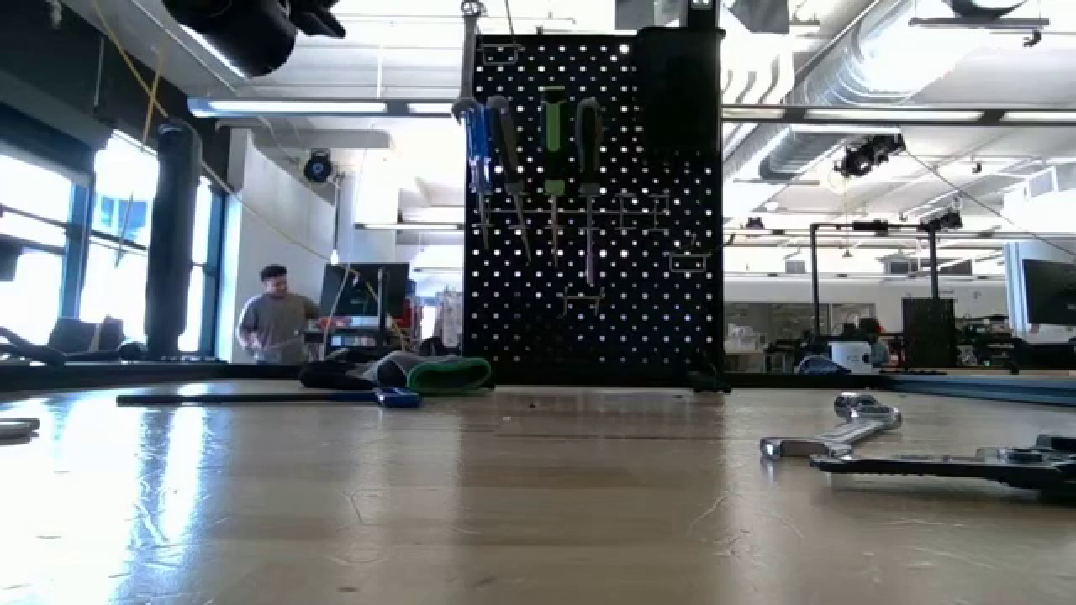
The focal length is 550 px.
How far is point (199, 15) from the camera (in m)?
0.341
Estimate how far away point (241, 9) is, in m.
0.339
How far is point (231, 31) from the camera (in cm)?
34.4
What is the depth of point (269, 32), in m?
0.365
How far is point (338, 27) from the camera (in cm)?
37.6
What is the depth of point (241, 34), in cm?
35.0
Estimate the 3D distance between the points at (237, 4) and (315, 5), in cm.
4.5
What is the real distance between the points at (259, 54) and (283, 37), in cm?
2.0
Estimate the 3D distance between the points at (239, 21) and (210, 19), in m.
0.017
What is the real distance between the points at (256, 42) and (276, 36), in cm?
1.5
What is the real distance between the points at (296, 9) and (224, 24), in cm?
4.6
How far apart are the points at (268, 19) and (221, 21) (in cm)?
3.0
